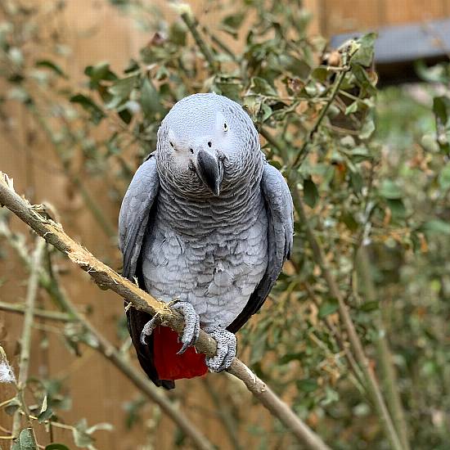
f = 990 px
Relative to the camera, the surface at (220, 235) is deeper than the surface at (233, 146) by 0.131 metres.
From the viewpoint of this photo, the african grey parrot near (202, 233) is 0.930 metres away.
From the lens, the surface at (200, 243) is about 0.940 metres away.
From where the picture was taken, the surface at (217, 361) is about 0.902 metres away.
